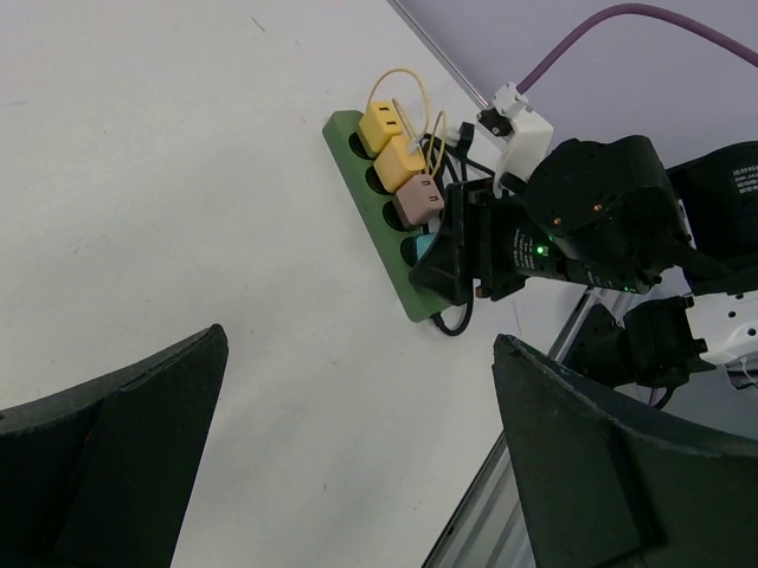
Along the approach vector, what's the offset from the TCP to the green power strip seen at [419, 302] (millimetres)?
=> 214
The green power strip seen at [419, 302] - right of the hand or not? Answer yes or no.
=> Yes
